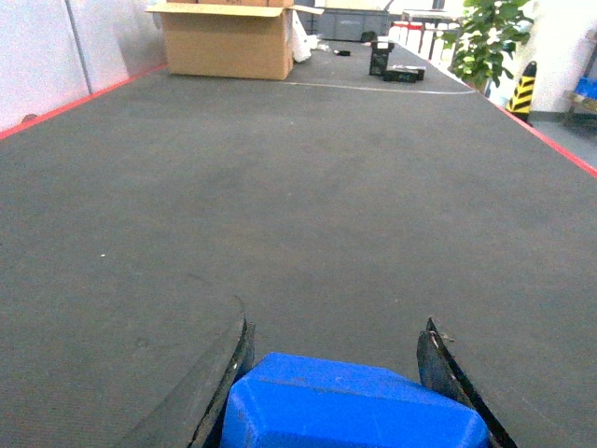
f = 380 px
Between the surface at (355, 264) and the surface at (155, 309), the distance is 24.4 cm.
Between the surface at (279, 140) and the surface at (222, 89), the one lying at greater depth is the surface at (222, 89).
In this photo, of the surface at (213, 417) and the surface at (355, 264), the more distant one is the surface at (355, 264).
